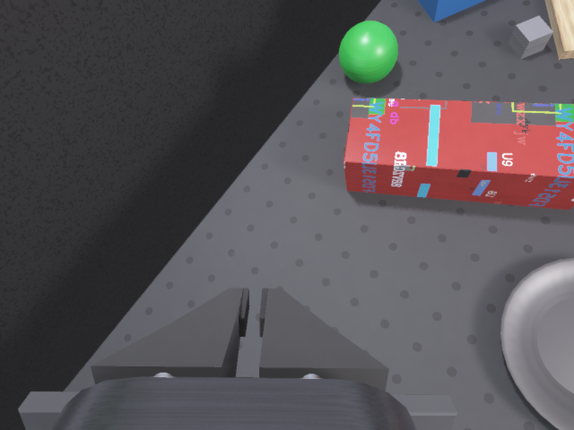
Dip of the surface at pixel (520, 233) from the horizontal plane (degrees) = 0
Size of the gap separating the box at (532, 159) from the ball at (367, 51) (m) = 0.055
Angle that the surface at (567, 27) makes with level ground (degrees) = 0
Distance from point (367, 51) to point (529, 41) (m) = 0.177
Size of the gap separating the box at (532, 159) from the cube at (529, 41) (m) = 0.110
